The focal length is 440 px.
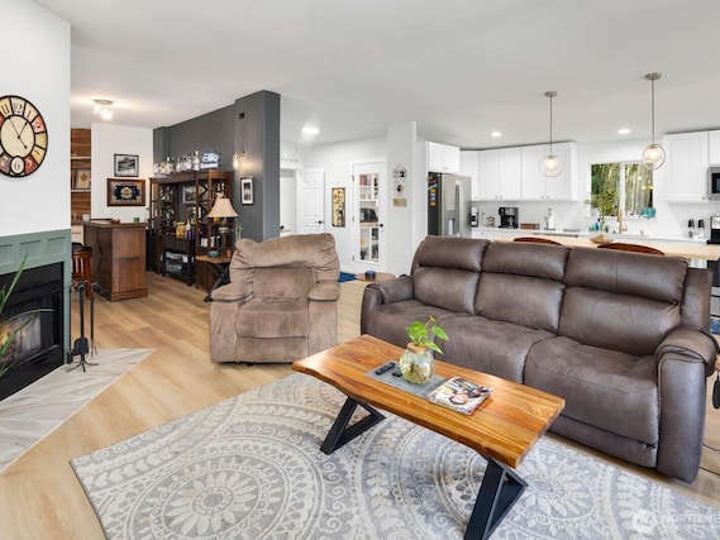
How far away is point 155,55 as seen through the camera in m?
3.93

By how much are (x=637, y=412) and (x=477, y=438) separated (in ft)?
3.34

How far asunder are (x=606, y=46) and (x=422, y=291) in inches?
96.4

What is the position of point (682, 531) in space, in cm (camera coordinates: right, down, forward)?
(125, 101, 174)

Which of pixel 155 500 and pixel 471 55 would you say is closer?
pixel 155 500

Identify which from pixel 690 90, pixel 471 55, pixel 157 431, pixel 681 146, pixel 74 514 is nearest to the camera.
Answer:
pixel 74 514

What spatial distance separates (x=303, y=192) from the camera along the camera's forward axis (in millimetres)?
8884

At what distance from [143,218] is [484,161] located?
647 centimetres

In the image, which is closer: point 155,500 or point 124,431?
point 155,500

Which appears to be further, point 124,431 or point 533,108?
point 533,108

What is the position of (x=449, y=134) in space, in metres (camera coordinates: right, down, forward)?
(1.47, -2.23, 7.24)

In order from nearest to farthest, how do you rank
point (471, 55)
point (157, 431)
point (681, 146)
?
point (157, 431), point (471, 55), point (681, 146)

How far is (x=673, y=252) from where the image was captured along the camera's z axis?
4178 mm

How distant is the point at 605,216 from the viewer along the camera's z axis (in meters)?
7.57

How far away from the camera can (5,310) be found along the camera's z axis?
2754 mm

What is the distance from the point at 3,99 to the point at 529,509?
12.0ft

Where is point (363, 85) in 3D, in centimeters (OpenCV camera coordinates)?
(4, -198, 468)

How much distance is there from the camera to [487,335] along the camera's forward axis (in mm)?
2774

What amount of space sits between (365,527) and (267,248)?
260cm

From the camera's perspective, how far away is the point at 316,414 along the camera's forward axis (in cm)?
260

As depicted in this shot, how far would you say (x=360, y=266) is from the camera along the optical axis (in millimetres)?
8177

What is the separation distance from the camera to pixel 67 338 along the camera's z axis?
10.9ft

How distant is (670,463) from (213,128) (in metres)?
6.29
